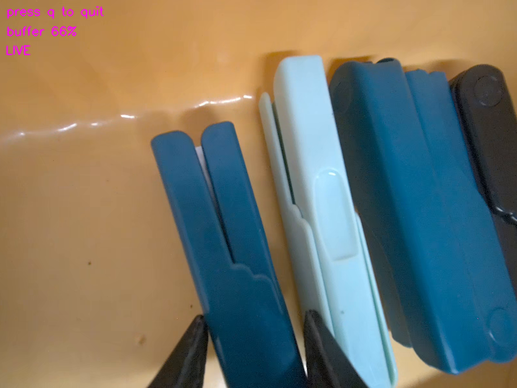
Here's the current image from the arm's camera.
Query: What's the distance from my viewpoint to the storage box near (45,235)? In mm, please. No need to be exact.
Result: Looks like 90mm.
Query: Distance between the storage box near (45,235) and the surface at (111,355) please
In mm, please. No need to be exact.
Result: 57mm
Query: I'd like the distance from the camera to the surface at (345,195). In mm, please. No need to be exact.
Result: Somewhere near 90mm.
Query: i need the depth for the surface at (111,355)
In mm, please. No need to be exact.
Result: Around 90mm.
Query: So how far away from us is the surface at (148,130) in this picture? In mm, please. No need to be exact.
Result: The camera is 104mm from the surface at (148,130).
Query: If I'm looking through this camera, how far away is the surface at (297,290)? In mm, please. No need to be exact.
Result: Roughly 106mm.
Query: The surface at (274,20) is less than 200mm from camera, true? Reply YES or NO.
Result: YES.
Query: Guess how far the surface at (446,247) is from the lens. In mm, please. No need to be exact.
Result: It's about 96mm away.
